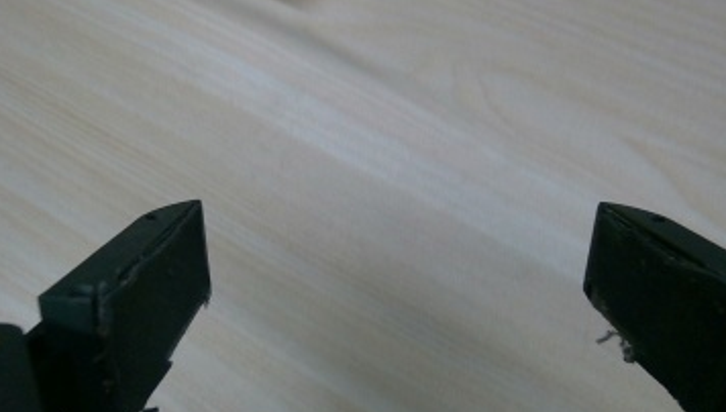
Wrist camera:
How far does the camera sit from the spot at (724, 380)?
6.5 cm
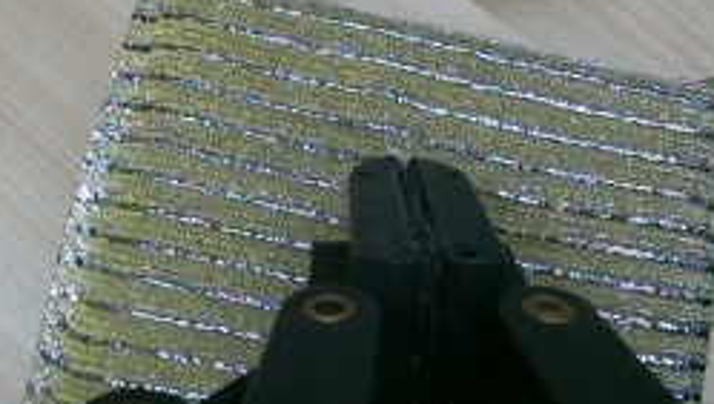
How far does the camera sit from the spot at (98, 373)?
11.7 cm
